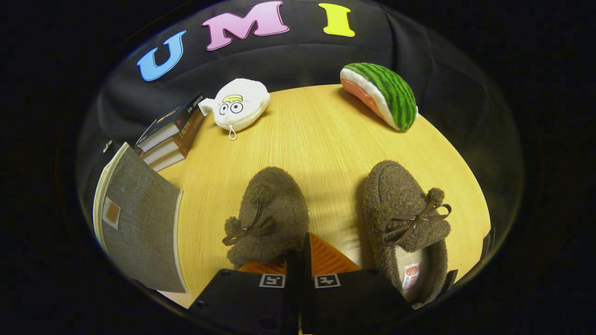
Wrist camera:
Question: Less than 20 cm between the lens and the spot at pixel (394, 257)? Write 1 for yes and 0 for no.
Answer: 1

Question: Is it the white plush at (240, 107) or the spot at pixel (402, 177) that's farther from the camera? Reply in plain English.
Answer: In terms of distance to the camera, between the white plush at (240, 107) and the spot at pixel (402, 177) the larger belongs to the white plush at (240, 107).

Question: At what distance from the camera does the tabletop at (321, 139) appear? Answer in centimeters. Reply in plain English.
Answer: The distance between the lens and the tabletop at (321, 139) is 30.6 cm.

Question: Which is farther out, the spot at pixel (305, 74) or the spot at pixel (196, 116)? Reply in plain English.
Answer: Comparing the spot at pixel (196, 116) and the spot at pixel (305, 74), the more distant object is the spot at pixel (305, 74).

